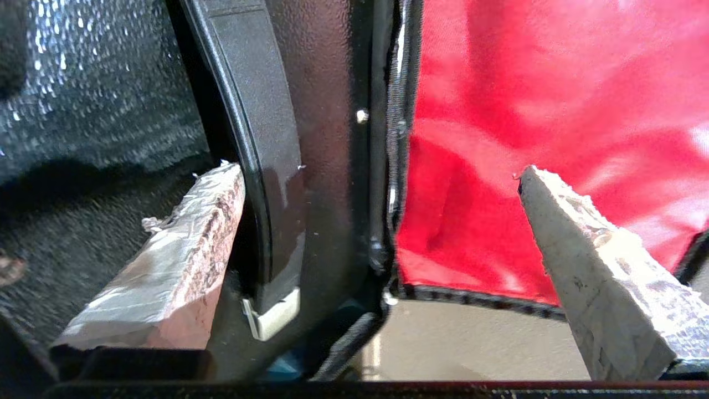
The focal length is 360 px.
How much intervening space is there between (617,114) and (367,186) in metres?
0.14

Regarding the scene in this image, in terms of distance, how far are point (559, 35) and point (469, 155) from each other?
0.233 ft

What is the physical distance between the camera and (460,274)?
251 mm

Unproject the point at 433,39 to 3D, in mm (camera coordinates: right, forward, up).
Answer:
(38, 176, 80)

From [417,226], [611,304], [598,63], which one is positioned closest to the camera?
[611,304]

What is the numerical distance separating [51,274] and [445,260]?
21.0 cm

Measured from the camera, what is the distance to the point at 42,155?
0.11 meters

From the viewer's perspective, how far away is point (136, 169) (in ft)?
0.41

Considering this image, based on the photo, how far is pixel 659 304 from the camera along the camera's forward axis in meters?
0.07

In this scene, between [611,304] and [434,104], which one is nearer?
[611,304]

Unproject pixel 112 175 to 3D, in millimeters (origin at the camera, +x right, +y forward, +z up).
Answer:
(-83, 121, 9)

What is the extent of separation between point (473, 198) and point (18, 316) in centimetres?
21.3

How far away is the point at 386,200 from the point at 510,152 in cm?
7.7

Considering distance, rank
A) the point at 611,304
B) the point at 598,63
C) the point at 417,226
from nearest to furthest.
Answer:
the point at 611,304, the point at 598,63, the point at 417,226

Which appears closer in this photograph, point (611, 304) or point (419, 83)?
point (611, 304)

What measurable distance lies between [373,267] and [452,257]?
0.06 m

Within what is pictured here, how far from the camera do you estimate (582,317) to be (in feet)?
0.28

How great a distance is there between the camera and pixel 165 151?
12.9cm

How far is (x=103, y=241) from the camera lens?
0.418ft

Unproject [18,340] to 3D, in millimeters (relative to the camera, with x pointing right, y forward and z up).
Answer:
(-117, 122, -48)

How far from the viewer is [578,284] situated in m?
0.09

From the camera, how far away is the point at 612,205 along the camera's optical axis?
203 mm
